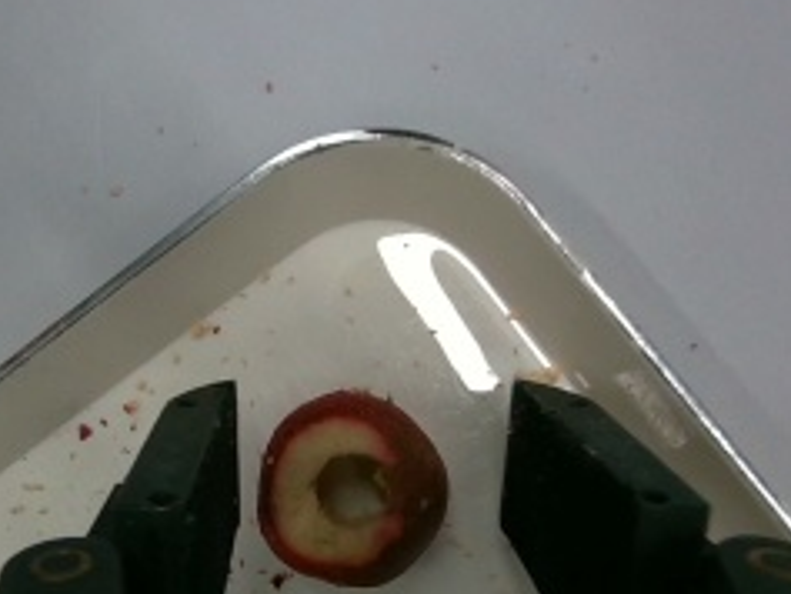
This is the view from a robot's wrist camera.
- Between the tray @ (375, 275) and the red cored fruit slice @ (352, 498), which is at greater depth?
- I think the tray.
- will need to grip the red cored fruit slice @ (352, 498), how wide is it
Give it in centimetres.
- Somewhere near 2.7 cm.
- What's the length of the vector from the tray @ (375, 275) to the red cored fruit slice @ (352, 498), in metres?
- Just about 0.041 m.
